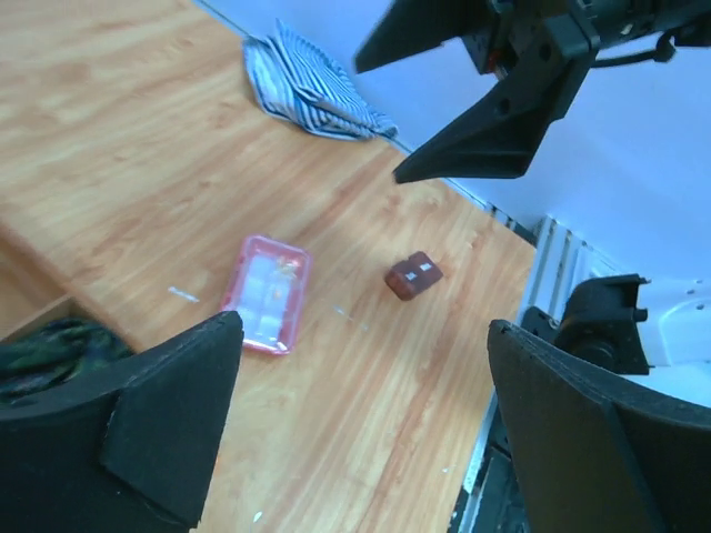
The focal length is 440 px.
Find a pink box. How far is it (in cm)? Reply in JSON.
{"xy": [267, 291], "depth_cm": 40.2}
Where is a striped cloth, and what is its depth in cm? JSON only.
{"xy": [311, 83], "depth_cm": 56.4}
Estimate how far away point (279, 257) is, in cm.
42.5
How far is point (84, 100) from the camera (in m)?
0.450
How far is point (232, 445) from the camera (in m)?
0.323
